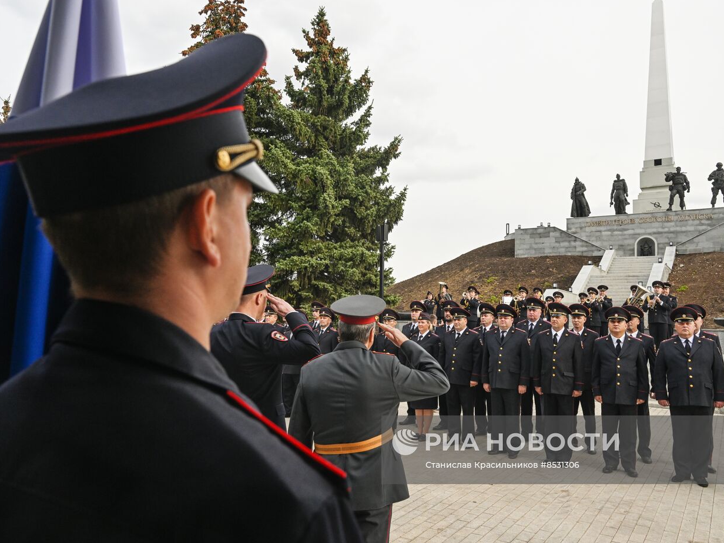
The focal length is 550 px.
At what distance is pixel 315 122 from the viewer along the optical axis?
22913 mm

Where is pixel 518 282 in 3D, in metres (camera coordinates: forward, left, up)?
(31.95, -9.11, -0.63)

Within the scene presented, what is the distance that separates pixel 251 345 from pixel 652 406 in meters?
11.5

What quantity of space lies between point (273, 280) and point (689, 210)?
2732cm

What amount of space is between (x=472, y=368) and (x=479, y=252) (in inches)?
1270

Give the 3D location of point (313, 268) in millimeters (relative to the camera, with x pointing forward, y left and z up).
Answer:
(20796, 1810, 99)

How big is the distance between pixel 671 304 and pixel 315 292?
12.2 m

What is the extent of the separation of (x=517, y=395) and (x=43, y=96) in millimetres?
8967

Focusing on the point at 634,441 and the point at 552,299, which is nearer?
the point at 634,441

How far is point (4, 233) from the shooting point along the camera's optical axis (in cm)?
161

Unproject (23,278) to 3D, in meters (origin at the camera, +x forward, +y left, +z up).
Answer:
(1.58, 0.95, -0.02)

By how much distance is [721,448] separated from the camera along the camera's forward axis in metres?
8.86

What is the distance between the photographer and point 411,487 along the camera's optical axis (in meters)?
7.08

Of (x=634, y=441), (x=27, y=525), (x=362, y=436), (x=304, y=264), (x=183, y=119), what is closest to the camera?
(x=27, y=525)

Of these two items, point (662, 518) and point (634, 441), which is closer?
point (662, 518)

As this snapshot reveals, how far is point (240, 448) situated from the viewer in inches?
29.9

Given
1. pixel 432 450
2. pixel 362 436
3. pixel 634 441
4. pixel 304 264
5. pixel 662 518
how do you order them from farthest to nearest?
pixel 304 264, pixel 432 450, pixel 634 441, pixel 662 518, pixel 362 436

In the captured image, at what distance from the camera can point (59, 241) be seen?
0.90 metres

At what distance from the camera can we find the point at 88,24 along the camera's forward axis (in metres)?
1.82

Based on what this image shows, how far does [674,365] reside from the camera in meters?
7.47

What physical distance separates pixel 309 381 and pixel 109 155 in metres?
2.98

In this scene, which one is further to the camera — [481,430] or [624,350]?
[481,430]

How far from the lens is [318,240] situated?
21.6m
